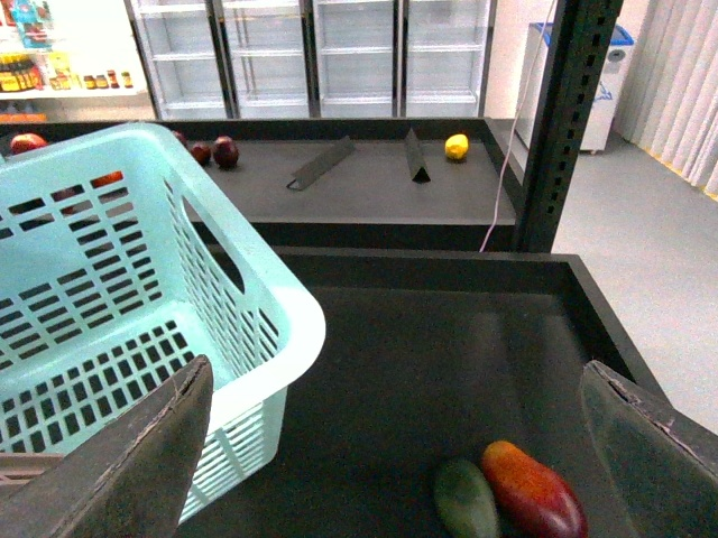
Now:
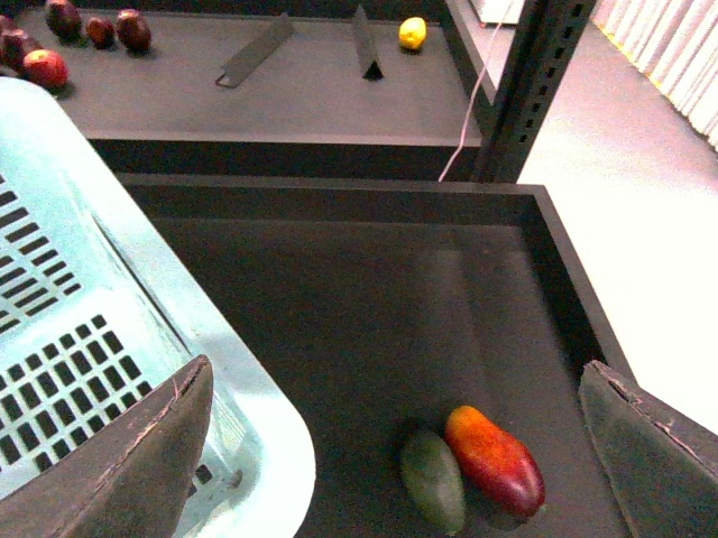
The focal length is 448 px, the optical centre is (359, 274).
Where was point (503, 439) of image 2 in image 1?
[540, 471]
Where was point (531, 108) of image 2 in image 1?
[554, 181]
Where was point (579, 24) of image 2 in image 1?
[585, 110]
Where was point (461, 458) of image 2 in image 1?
[496, 486]
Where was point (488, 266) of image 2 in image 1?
[527, 327]
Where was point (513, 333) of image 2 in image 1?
[553, 385]
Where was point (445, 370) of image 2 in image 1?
[484, 414]
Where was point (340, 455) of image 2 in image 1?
[376, 483]
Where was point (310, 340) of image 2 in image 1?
[354, 382]
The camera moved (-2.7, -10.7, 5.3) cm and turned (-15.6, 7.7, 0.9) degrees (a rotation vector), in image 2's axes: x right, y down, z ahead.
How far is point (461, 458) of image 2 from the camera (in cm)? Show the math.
Match in image 1: (496, 486)
Lens distortion: small
Corrected for the turn = (496, 486) rotated by (15.6, -7.7, -0.9) degrees = (426, 345)
Shift in y = 345 - 458 = -113 px
Pixels from centre = 345 - 274 = 71 px
Depth = (focal length * move down - pixels from centre * move ahead) / shift = (448 * (-10.7) - 71 * 5.3) / (-113) = (-4793.6 - 376.3) / (-113) = -5169.9 / (-113) = 45.8 cm
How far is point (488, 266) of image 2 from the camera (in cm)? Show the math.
Match in image 1: (527, 327)
Lens distortion: small
Corrected for the turn = (527, 327) rotated by (15.6, -7.7, -0.9) degrees = (462, 202)
Shift in y = 202 - 266 = -64 px
Pixels from centre = 202 - 274 = -72 px
Depth = (focal length * move down - pixels from centre * move ahead) / shift = (448 * (-10.7) - (-72) * 5.3) / (-64) = (-4793.6 - (-381.6)) / (-64) = -4412 / (-64) = 68.9 cm
